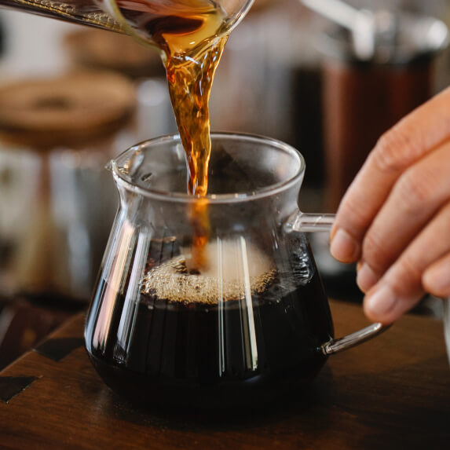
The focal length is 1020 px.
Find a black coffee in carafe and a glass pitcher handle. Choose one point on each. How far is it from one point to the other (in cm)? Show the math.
Black coffee in carafe: at (213, 331), depth ≈ 39.0 cm
Glass pitcher handle: at (356, 336), depth ≈ 41.9 cm
Offset in the image plane ≈ 5.9 cm
Depth offset = 41.9 - 39.0 = 2.9 cm
Distance = √(offset in the image plane² + depth offset²) = √(5.9² + 2.9²) = 6.6 cm
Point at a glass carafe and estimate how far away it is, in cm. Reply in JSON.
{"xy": [219, 298], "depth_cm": 39.4}
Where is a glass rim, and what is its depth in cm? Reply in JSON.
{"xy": [212, 197], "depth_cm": 39.3}
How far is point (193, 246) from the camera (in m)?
0.402
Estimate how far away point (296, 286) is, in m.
0.410
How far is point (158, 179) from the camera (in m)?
0.461
